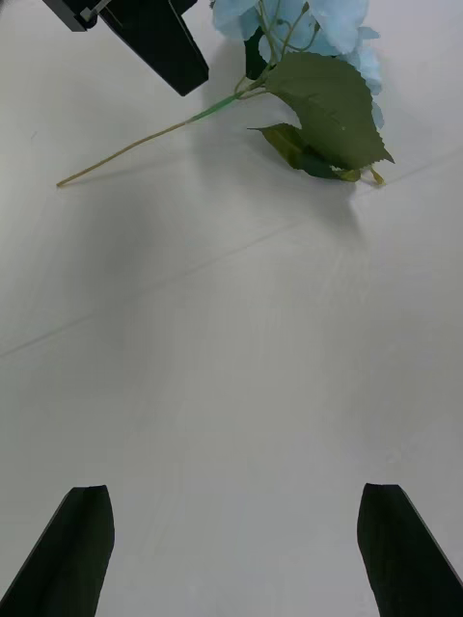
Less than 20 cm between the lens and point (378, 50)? nope
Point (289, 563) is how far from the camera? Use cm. approx. 22.6 cm
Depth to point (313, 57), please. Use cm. approx. 24.2 cm
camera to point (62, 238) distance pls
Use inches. approx. 12.5 in
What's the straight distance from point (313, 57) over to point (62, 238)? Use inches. approx. 9.2 in
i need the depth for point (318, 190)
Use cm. approx. 30.2 cm
